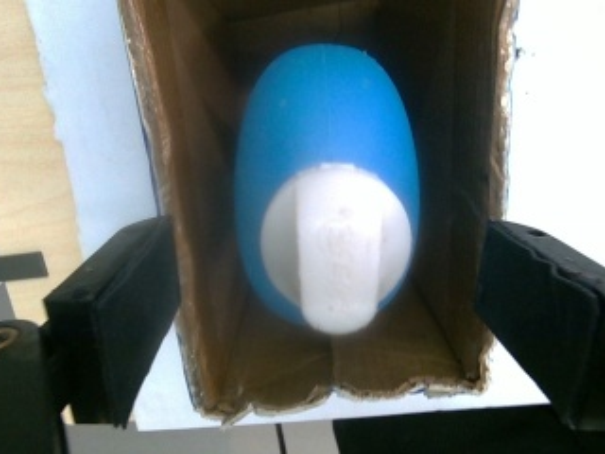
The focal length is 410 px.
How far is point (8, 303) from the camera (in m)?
1.045
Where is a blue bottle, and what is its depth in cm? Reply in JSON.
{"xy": [328, 192], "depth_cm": 8.2}
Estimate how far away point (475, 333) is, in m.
0.128
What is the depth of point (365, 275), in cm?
7.9
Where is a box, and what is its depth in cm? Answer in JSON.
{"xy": [263, 366], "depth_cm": 15.3}
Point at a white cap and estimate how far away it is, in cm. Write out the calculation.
Location: (335, 237)
Edges: (283, 296), (390, 189)
Apparent size = sqrt((390 - 283)^2 + (296 - 189)^2) = 151 px
Physical size: about 3.2 cm
Depth = focal length * physical size / apparent size = 410 * 3.2 / 151 = 8.7 cm
